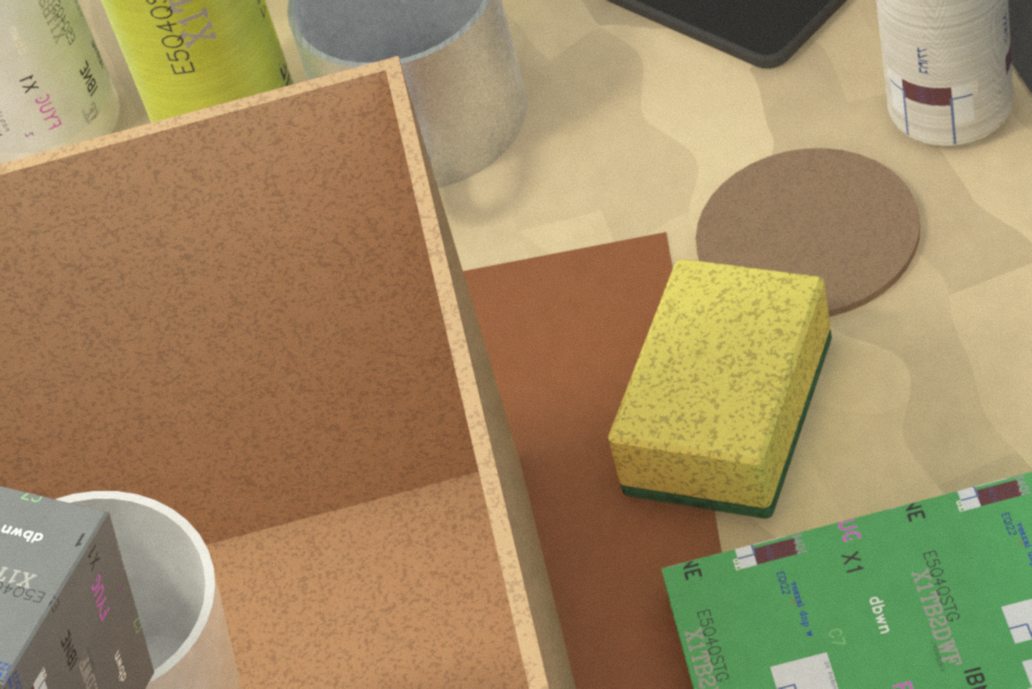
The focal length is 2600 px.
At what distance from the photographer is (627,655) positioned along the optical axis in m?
0.964

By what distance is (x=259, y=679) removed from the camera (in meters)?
0.984

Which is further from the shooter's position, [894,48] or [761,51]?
[761,51]

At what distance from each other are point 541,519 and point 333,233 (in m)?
0.161

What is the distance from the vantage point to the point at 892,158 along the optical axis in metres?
1.101

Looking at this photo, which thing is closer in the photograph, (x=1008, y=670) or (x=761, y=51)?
(x=1008, y=670)

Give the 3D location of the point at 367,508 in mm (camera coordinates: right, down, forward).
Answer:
(-59, 65, 1027)

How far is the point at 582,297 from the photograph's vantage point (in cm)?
108.2

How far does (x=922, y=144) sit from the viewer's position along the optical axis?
1.103m

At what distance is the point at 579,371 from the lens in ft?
3.467

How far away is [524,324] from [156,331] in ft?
0.637

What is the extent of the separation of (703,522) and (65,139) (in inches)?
14.58

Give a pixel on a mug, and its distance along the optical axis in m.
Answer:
(441, 80), 1.097 m

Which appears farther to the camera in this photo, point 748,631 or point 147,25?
point 147,25

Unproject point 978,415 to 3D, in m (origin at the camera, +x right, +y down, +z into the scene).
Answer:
(0.179, 0.027, 1.006)

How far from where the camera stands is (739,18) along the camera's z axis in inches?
45.76

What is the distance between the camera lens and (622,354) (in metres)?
1.058

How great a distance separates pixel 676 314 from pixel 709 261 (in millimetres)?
66
